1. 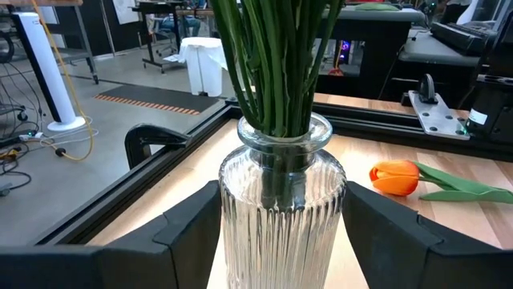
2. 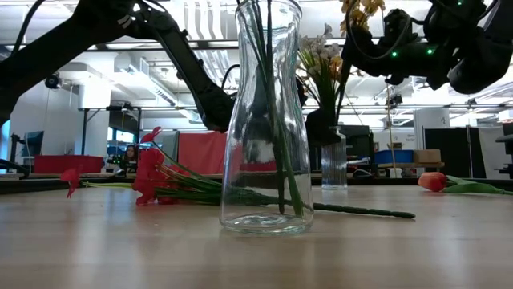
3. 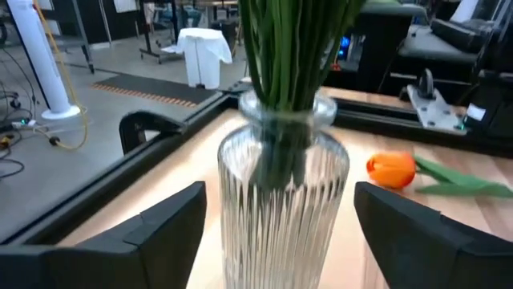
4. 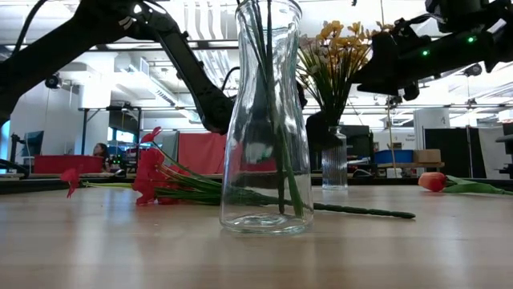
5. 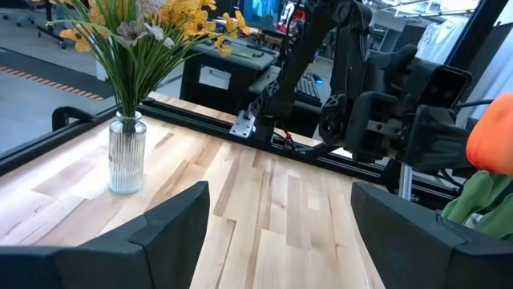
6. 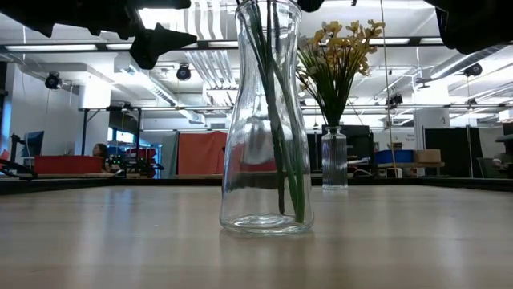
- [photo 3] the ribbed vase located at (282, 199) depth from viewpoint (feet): 0.3
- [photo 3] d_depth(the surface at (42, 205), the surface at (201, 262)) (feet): 3.9
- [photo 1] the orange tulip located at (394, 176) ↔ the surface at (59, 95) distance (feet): 8.8
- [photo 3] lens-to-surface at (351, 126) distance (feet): 1.2
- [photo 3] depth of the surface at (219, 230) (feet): 0.7
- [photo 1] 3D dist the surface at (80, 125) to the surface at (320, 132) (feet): 9.0
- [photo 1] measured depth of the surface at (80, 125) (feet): 7.5
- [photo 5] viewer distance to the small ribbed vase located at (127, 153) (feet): 1.3
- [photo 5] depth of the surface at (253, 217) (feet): 1.5
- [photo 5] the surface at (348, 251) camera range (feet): 1.5
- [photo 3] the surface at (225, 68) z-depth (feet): 11.2
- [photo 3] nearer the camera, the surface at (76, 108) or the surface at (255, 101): surface at (255, 101)
